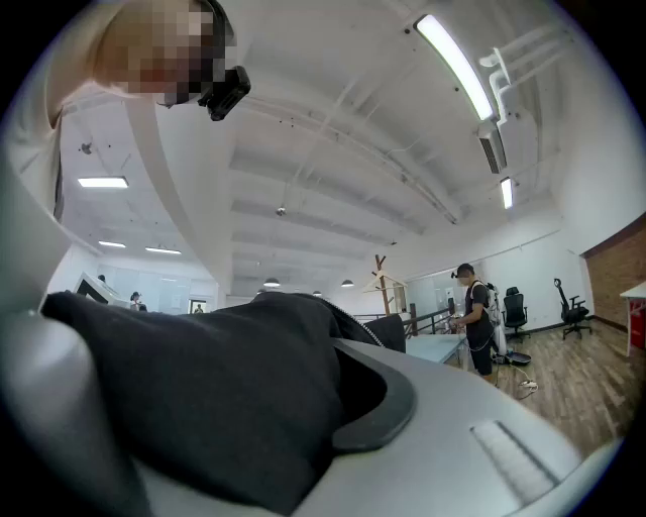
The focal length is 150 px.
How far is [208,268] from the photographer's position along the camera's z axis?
2868 millimetres

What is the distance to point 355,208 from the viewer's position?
11.639ft

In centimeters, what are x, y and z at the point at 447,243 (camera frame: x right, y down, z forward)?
(397.1, -56.7, 405.6)

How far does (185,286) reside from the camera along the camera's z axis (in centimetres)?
451.1

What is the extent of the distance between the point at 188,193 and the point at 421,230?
234.21 inches

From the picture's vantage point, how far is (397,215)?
4.011 metres

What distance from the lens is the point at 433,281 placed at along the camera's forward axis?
16.074ft

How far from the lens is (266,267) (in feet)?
21.519

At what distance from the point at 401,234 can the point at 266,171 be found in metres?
4.855

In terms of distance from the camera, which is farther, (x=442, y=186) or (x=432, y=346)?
(x=442, y=186)

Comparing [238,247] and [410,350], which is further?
[238,247]

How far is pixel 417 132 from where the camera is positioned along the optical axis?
5.338ft

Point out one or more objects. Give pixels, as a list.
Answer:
- dark cloth (202, 394)

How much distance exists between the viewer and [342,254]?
20.550 feet

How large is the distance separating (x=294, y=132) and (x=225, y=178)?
144.5 cm

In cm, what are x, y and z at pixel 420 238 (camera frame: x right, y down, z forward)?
(344.8, -80.8, 483.9)

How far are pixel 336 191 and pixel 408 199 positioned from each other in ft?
5.911

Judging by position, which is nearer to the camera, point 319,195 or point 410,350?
point 410,350
